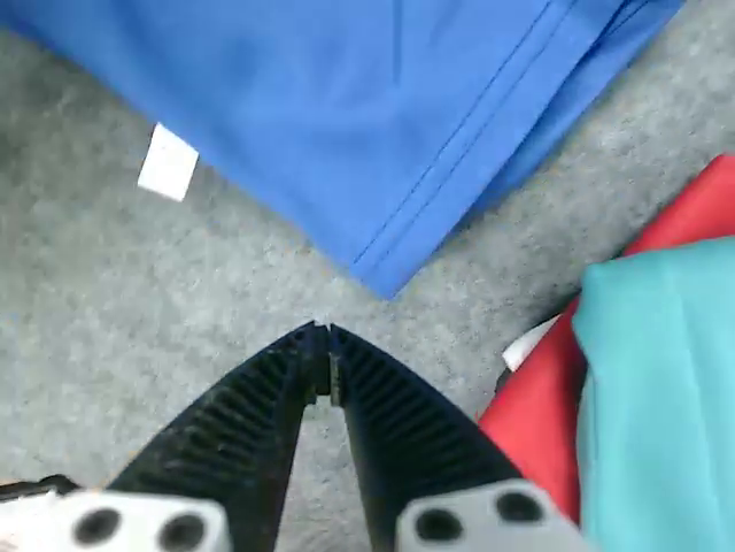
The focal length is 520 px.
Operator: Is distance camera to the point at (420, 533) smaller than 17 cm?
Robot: yes
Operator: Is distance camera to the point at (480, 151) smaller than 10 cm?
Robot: no
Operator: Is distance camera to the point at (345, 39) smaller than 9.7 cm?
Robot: no
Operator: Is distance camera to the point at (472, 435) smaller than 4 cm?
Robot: no
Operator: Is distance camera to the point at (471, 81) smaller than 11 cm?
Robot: no
